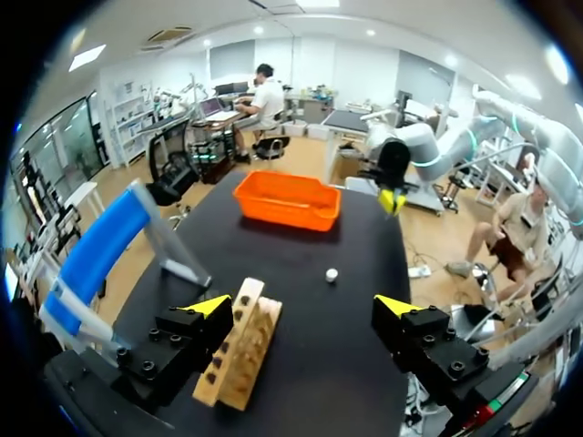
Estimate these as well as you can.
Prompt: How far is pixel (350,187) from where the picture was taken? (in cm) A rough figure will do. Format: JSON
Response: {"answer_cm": 168}

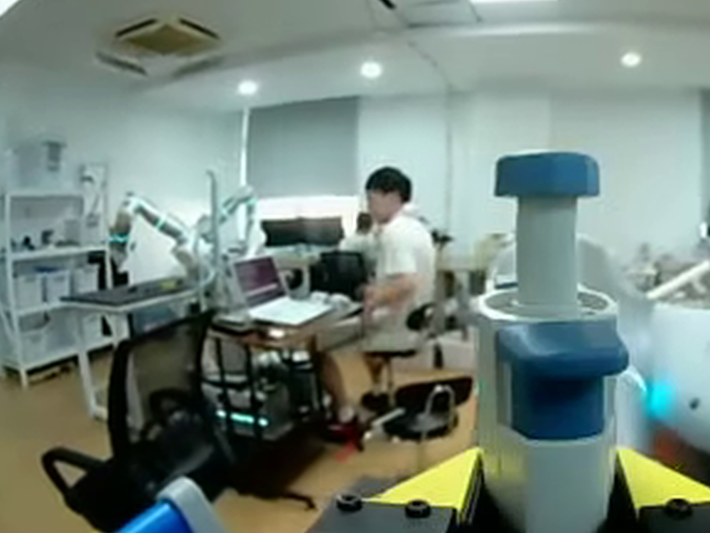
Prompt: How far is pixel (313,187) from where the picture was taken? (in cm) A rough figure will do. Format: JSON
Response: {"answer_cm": 608}

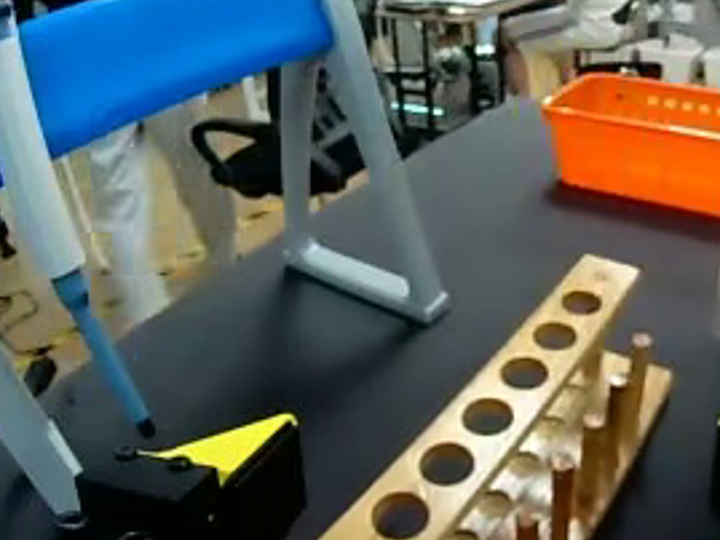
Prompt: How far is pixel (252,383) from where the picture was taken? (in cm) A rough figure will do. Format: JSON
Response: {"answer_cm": 40}

